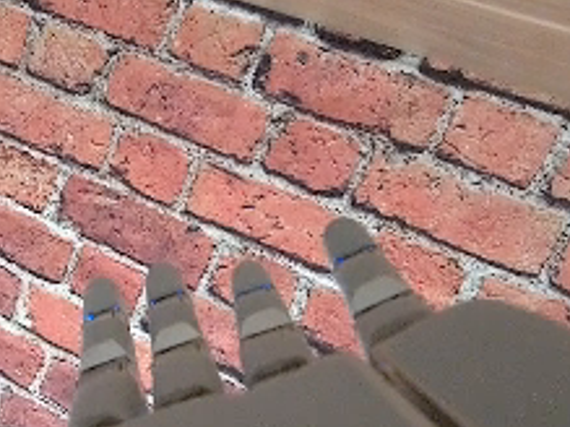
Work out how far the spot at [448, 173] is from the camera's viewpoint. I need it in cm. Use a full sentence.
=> From the lens, the spot at [448, 173] is about 65.0 cm away.
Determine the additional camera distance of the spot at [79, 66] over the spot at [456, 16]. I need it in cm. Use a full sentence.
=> The camera's distance to the spot at [79, 66] is greater than its distance to the spot at [456, 16] by 13.5 cm.
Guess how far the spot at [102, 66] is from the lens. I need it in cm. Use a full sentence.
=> The camera sees the spot at [102, 66] at a depth of 63.7 cm.
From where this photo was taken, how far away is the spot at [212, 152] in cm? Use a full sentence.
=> In camera coordinates, the spot at [212, 152] has a depth of 64.3 cm.
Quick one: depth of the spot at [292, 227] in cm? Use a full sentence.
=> From the viewpoint of this photo, the spot at [292, 227] is 64.9 cm away.
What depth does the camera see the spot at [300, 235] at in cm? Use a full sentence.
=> The estimated depth of the spot at [300, 235] from the camera is 64.9 cm.
